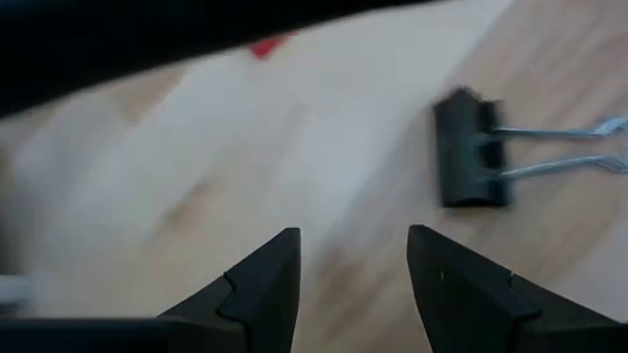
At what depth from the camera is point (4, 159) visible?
0.640 feet

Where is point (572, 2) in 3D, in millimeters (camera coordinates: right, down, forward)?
(87, -58, 127)

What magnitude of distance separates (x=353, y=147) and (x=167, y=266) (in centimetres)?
8.4

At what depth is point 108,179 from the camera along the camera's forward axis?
170mm

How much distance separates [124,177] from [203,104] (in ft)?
0.15

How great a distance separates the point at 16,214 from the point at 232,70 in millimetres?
124

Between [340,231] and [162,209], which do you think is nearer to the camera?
[340,231]

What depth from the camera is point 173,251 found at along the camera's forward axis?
150mm

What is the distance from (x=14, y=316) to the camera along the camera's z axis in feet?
0.53

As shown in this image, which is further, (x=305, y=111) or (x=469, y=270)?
(x=305, y=111)

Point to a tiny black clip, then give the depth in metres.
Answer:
[471, 149], 0.114 metres

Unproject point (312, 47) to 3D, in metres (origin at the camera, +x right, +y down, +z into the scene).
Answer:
(-0.001, -0.052, 0.155)

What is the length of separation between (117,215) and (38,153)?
0.208 ft

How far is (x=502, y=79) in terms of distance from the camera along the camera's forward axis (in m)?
0.13

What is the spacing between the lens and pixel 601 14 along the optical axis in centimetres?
12.3

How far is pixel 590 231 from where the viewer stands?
0.11 m

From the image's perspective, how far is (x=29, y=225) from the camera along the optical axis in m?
0.18

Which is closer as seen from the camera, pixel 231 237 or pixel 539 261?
pixel 539 261
